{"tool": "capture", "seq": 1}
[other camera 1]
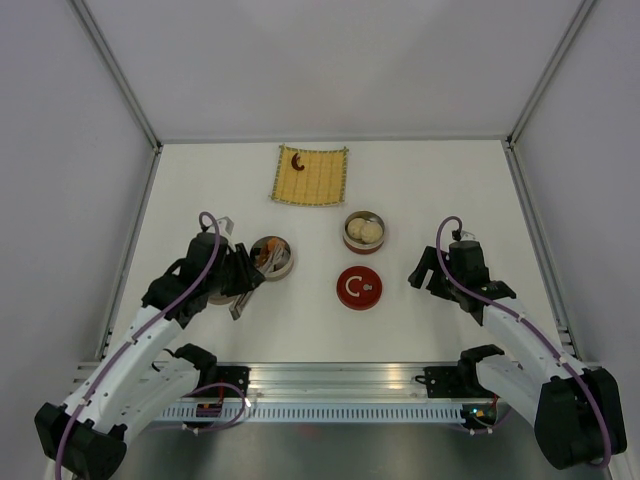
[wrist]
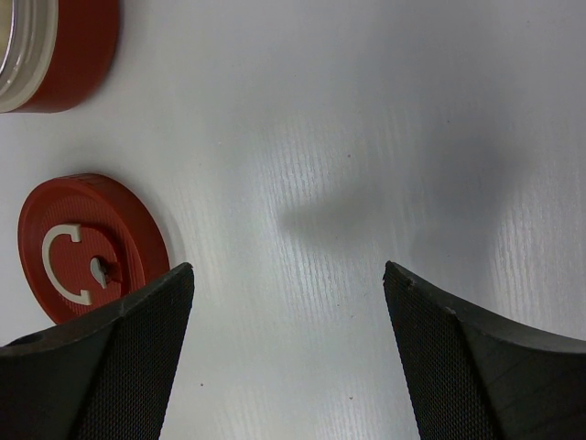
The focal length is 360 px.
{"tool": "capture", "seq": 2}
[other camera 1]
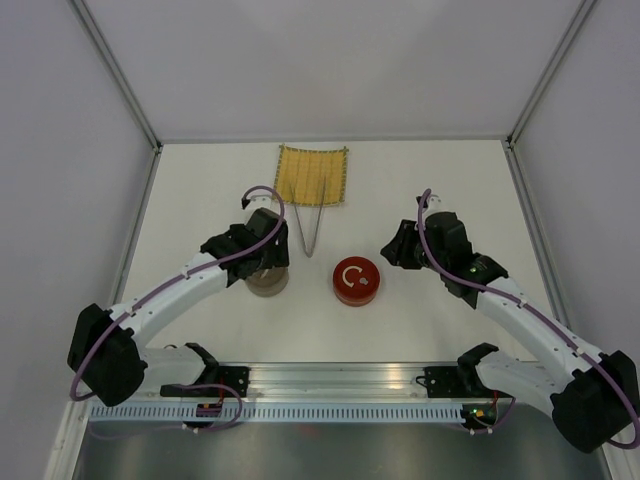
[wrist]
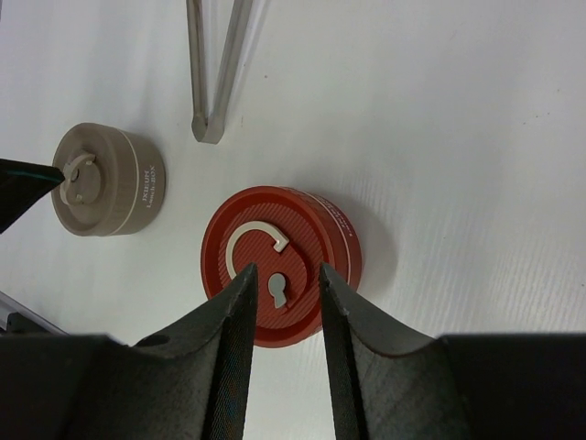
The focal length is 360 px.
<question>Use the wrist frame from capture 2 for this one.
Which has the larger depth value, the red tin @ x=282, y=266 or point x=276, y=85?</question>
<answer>The farther one is point x=276, y=85.</answer>
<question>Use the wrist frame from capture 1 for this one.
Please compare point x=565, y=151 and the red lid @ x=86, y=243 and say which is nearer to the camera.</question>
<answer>Point x=565, y=151 is nearer.</answer>
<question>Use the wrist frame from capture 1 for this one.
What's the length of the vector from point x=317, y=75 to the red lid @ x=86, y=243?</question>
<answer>Estimated: 17.2cm.</answer>
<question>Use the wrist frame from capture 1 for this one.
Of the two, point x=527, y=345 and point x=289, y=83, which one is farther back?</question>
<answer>It would be point x=289, y=83.</answer>
